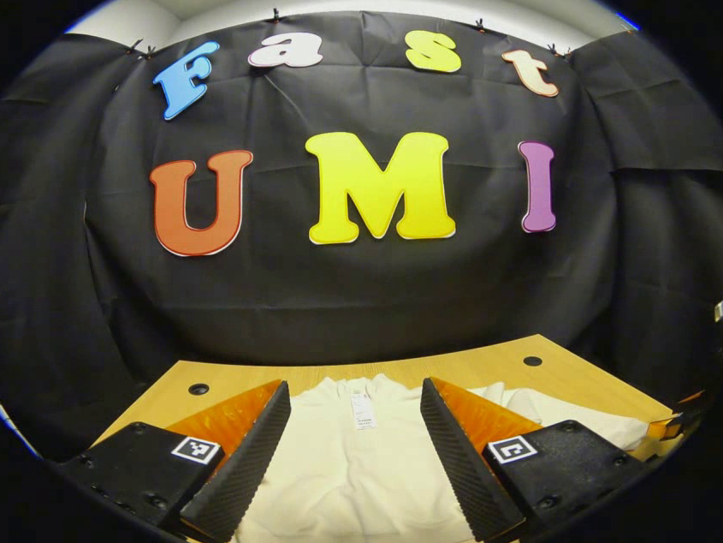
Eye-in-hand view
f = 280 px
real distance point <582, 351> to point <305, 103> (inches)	46.3
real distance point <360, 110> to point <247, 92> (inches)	12.6
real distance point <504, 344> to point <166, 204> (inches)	39.3
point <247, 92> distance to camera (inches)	21.2
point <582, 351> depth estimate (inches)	25.9
